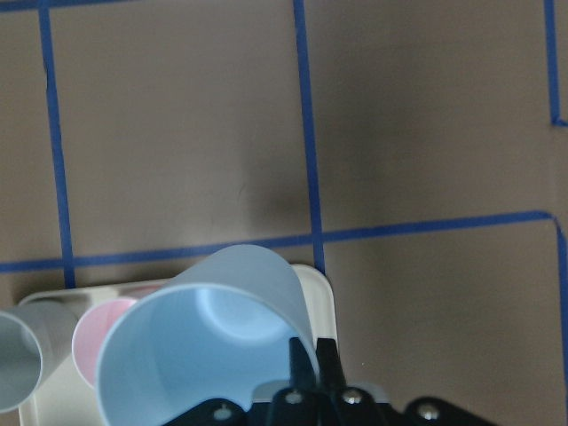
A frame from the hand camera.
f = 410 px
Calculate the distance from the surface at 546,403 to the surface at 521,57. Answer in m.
0.367 meters

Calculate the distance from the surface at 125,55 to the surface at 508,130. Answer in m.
0.400 meters

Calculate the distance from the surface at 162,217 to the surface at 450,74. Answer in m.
0.330 meters

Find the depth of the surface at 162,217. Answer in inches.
16.0 inches

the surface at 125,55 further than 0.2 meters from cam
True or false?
true

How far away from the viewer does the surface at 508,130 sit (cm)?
43.3 centimeters

